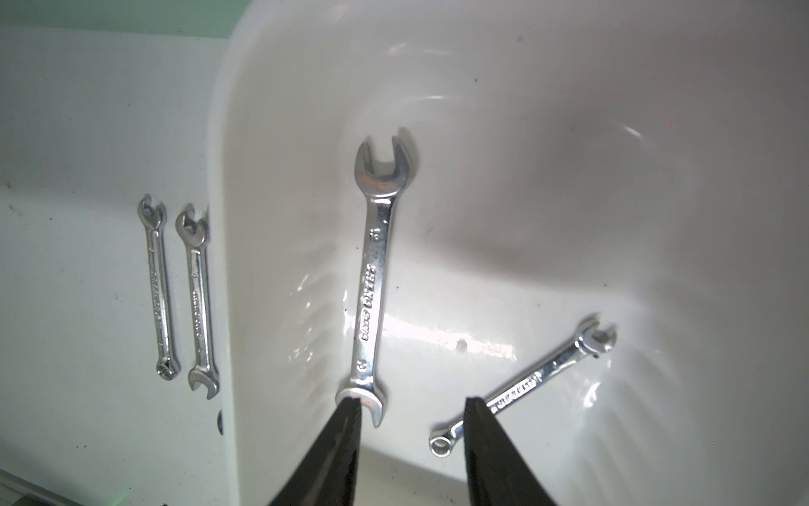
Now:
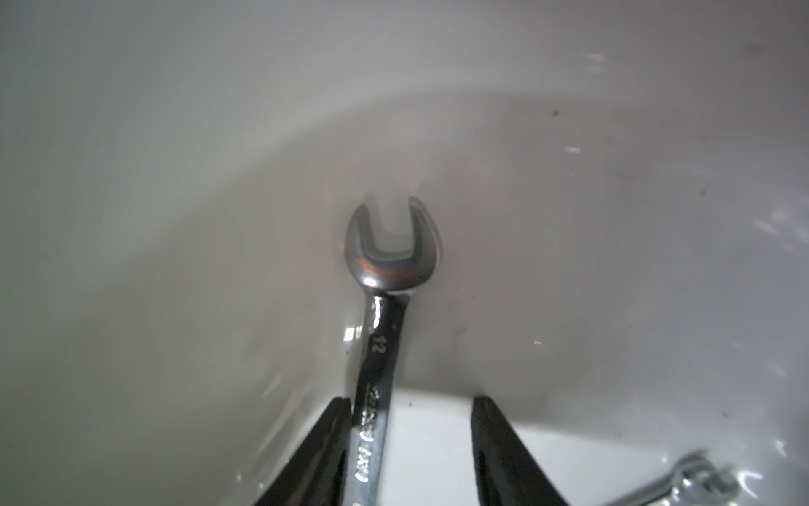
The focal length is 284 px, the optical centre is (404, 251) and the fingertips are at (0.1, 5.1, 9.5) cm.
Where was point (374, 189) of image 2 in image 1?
[371, 132]
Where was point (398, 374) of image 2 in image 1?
[389, 257]
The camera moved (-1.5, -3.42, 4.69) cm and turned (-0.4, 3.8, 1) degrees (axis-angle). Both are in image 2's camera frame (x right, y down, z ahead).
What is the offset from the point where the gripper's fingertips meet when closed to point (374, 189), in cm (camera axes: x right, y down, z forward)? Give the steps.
Same point in image 1: (371, 132)
Lens distortion: small, but non-square pixels can throw off triangulation
Depth: about 7.7 cm
Right of the camera = (x - centre x) * depth / focal length = (374 - 404) * 7.7 / 284 = -0.8 cm
Down from the camera = (y - centre y) * depth / focal length = (189 - 251) * 7.7 / 284 = -1.7 cm
Offset = (right, down, depth) - fingertips = (-0.8, -1.7, 7.7) - (0.1, 5.1, 9.5) = (-0.9, -6.8, -1.8) cm
Is that point where the fingertips would close? no
